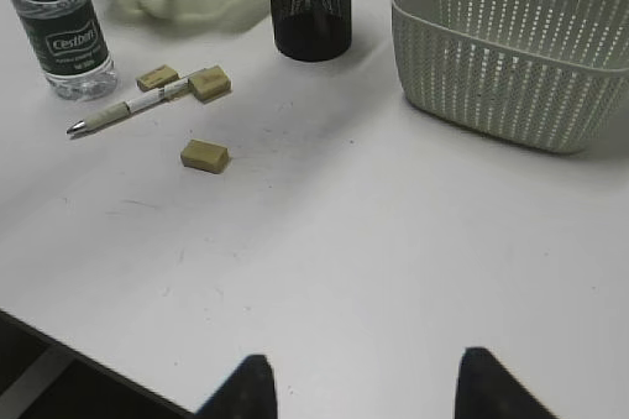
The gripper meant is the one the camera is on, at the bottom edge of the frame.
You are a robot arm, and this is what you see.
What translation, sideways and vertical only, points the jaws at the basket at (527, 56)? right: 12.2 cm; up: 3.4 cm
